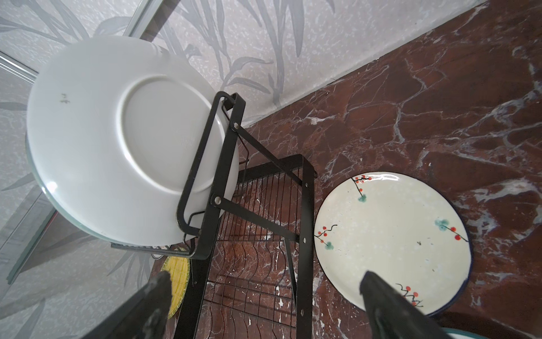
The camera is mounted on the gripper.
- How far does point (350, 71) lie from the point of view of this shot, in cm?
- Roughly 48.9 centimeters.
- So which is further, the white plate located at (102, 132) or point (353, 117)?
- Point (353, 117).
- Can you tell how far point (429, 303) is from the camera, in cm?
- Roughly 23.2 centimeters.
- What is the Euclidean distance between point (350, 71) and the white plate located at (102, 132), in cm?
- Roughly 53.0 centimeters.
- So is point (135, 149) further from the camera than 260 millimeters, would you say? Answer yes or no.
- No.
